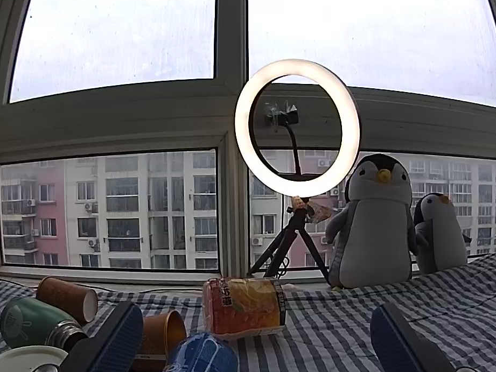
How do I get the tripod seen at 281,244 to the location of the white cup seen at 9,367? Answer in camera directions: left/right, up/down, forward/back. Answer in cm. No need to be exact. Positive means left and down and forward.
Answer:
[20, 4, -49]
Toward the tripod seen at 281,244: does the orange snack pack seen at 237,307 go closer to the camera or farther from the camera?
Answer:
farther
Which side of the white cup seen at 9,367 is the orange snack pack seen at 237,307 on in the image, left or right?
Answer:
right
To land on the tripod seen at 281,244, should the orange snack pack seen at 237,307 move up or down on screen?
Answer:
up
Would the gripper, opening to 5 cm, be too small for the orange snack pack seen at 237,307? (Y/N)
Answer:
Y
